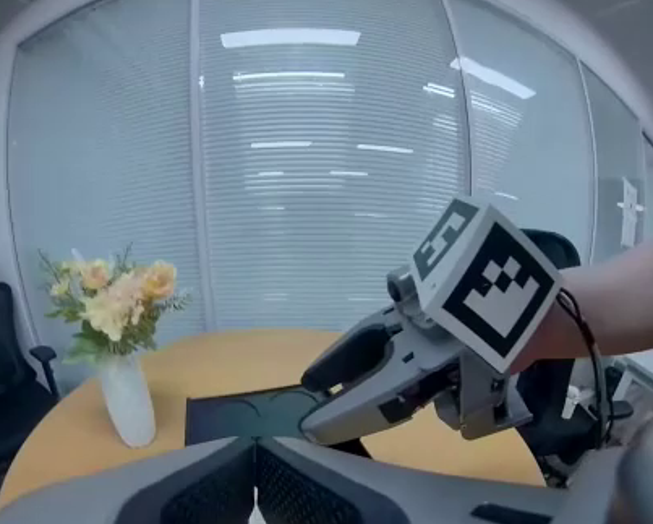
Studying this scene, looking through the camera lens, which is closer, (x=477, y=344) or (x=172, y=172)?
(x=477, y=344)

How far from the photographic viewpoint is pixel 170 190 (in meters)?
0.852

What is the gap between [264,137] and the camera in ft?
2.988

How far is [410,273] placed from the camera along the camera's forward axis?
0.190m

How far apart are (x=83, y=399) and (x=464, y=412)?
0.687 metres

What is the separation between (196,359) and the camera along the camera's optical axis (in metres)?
0.581

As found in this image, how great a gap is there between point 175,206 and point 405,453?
1.055 metres

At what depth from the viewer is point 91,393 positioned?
1.119 feet

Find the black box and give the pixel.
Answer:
(248, 420)

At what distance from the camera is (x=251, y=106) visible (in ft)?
2.909

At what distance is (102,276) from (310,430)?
1.044 ft

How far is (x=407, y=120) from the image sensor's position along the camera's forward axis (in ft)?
3.325

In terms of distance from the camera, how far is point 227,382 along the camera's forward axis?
1.610ft

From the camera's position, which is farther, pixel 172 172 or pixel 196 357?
pixel 172 172

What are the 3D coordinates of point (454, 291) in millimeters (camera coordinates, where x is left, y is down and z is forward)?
(-66, 13, 126)

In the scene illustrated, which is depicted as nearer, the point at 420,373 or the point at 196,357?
the point at 420,373

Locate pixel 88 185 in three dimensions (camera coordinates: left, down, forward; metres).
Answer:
(1.002, -0.412, 0.762)

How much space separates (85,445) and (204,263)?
767mm
